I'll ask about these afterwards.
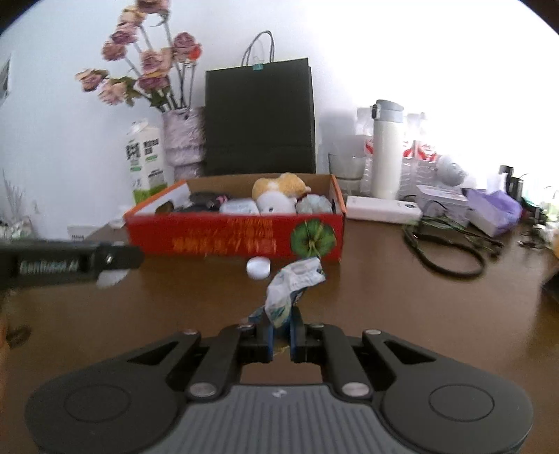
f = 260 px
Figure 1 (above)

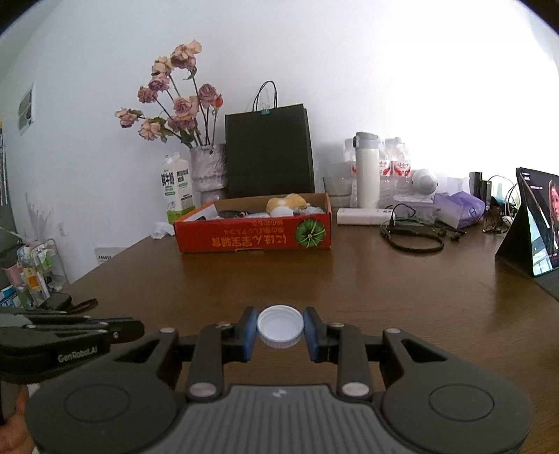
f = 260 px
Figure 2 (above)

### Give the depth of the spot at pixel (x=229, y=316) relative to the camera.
12.7 in

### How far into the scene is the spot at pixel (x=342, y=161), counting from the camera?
30.4 in

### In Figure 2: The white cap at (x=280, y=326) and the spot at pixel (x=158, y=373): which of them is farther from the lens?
the white cap at (x=280, y=326)

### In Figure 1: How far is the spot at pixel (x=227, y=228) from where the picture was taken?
13.0 in

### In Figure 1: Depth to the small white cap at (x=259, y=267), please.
12.7 in

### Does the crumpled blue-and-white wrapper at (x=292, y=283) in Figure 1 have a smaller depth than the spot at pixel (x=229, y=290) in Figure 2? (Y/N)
Y

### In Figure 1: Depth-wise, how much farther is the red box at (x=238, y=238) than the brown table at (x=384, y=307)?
3.0 in

